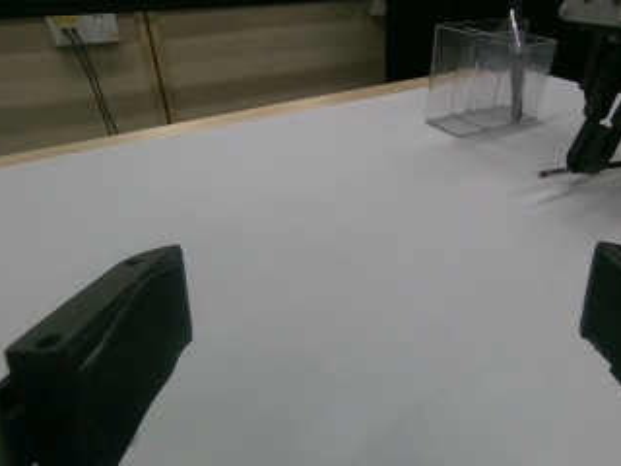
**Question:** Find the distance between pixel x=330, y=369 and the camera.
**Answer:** 7.9 inches

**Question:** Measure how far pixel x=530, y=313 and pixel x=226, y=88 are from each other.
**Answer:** 59.7 inches

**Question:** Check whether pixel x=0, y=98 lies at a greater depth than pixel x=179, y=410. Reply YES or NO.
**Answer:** YES

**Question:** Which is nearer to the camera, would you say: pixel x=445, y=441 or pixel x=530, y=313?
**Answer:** pixel x=445, y=441

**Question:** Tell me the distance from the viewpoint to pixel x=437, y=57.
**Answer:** 16.5 inches

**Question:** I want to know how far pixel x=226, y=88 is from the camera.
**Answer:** 61.5 inches

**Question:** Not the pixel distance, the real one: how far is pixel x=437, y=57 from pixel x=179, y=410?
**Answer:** 15.5 inches

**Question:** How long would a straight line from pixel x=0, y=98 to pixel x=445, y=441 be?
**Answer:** 57.3 inches

